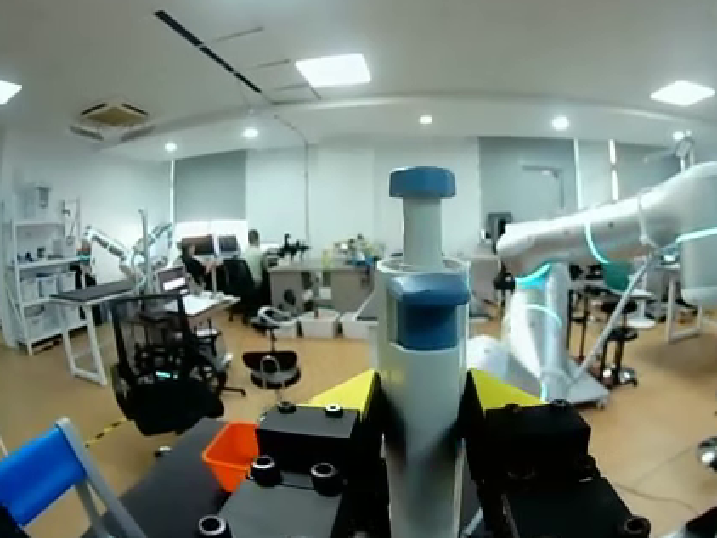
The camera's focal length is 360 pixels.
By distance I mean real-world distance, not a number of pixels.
**Question:** Could you work out the distance between pixel <209, 257> and pixel <128, 267>?
**Answer:** Measured point to point, pixel <209, 257> and pixel <128, 267> are 3.25 metres apart.

**Question:** Can you see whether pixel <128, 267> or pixel <323, 265> is farther from the camera?
**Answer:** As for pixel <128, 267> and pixel <323, 265>, the farther away is pixel <323, 265>.

**Question:** Estimate the distance between the camera and pixel <209, 257>.
**Answer:** The camera depth at pixel <209, 257> is 5.63 metres.

